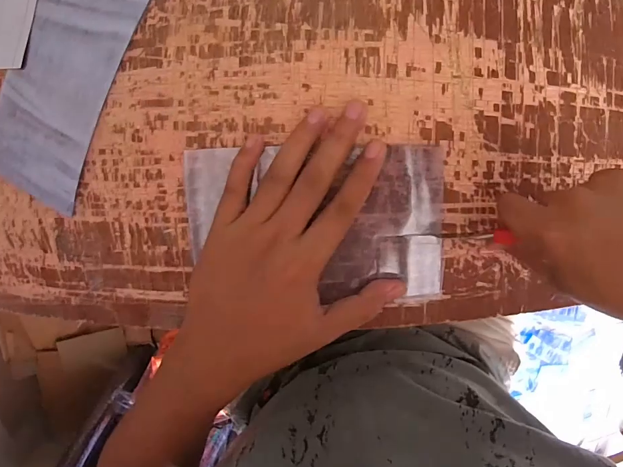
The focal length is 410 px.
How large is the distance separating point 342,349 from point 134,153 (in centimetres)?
26.4

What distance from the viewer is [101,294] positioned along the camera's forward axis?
0.930 feet

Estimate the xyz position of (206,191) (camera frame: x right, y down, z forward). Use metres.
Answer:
(-0.069, -0.026, 0.264)

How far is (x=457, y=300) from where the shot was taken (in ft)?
0.93

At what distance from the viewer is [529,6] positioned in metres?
0.23

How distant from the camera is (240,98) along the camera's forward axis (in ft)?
0.82

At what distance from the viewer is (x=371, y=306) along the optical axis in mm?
267

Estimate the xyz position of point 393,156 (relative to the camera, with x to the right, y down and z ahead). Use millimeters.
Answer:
(53, -50, 259)

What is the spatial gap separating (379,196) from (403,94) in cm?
6.9

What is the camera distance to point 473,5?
0.23 meters

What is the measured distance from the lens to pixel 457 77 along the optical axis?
0.803ft

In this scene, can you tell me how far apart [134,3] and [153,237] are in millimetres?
159

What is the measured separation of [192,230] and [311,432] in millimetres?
177

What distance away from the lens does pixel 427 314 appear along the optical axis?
0.29 m

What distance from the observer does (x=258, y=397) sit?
0.45 meters

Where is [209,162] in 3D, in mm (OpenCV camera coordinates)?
(-67, -44, 258)
